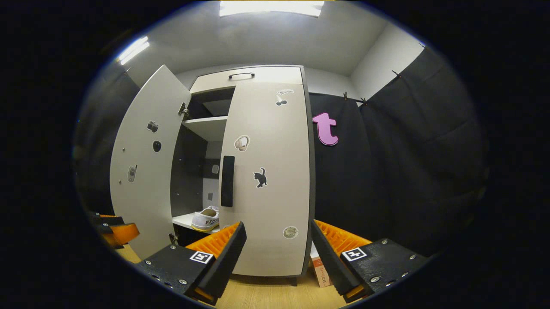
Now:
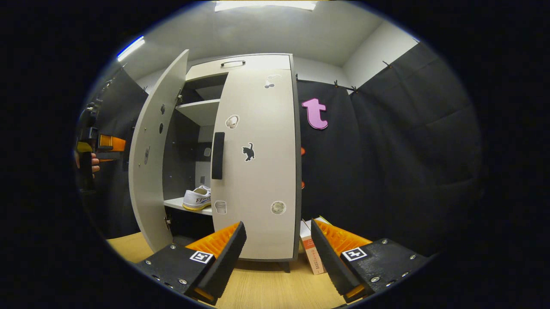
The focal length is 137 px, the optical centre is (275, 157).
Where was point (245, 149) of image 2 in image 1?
[256, 175]
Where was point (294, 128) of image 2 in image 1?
[308, 149]
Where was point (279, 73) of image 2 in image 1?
[290, 88]
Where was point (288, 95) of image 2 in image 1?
[301, 113]
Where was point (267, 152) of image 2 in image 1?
[279, 174]
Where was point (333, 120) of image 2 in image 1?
[343, 135]
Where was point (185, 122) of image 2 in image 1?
[192, 138]
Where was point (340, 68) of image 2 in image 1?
[348, 78]
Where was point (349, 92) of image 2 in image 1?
[358, 104]
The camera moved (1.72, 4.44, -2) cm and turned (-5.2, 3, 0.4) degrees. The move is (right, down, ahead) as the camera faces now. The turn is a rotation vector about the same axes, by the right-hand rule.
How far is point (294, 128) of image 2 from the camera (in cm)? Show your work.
In image 1: (308, 149)
Lens distortion: small
Without the rotation = (308, 149) rotated by (5.2, -3, -0.4) degrees = (301, 136)
Shift in y = 136 - 128 = 8 px, too small to triangulate
Estimated depth: about 41.5 cm
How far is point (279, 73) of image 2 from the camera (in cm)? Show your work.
In image 1: (290, 88)
Lens distortion: too large to triangulate
Estimated depth: about 45.4 cm
